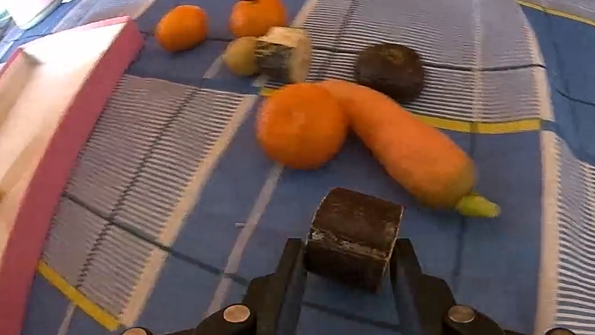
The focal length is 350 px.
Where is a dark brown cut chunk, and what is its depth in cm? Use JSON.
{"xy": [355, 236], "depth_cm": 10.9}
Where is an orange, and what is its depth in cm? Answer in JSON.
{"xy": [300, 124], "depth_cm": 15.0}
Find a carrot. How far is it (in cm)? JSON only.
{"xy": [406, 147], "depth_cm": 14.6}
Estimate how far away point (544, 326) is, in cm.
10.8
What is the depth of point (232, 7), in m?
0.267
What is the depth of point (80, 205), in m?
0.159
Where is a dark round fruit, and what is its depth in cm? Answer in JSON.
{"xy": [390, 73], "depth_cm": 18.3}
